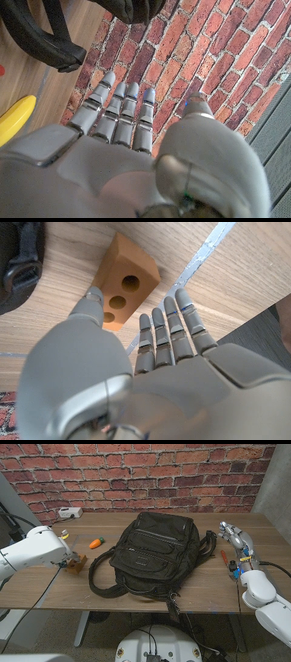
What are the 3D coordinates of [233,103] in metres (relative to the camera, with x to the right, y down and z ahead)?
(0.427, -0.022, 0.708)

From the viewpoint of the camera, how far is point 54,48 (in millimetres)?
195

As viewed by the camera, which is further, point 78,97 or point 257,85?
point 257,85

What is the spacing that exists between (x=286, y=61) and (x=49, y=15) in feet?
2.98

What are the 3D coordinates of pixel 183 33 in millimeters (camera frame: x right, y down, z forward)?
(157, -294, 599)

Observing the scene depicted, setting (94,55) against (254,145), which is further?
(254,145)

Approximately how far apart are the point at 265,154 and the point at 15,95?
1.68 metres

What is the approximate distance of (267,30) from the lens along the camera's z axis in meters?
0.64

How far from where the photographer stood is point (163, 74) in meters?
0.63

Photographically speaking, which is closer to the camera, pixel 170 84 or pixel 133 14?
pixel 133 14

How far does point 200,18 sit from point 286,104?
1.25 m

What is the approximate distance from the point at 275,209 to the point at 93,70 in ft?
5.00

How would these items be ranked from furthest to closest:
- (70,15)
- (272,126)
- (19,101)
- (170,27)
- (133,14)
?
(272,126), (170,27), (70,15), (19,101), (133,14)

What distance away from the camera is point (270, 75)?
0.69m

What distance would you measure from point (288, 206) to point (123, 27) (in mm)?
1504

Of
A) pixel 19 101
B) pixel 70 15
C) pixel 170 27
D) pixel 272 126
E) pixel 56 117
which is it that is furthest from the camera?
pixel 272 126

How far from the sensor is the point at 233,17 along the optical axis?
0.61 meters

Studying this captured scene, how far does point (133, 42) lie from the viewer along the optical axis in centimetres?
58.4

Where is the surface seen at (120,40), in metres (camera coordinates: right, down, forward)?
(-0.106, -0.268, 0.573)

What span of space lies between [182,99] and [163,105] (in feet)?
0.32

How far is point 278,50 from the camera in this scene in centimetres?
66.7

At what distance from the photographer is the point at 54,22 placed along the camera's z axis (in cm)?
22.0

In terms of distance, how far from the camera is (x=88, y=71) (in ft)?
1.91
